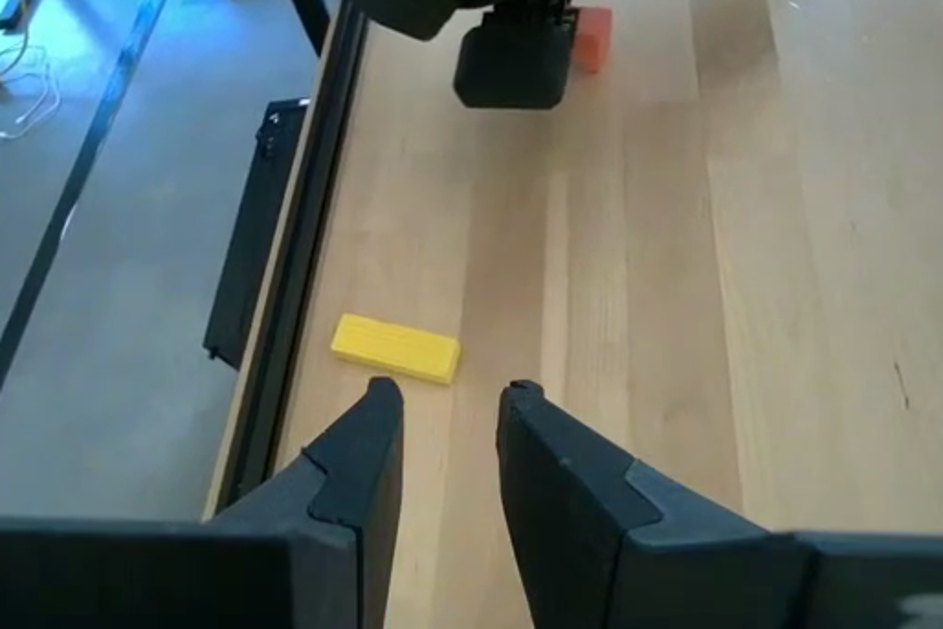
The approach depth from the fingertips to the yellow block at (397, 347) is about 21.8 cm.
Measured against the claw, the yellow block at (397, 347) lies left.
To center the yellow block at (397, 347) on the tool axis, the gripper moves 1.0 cm left and 8.4 cm down.
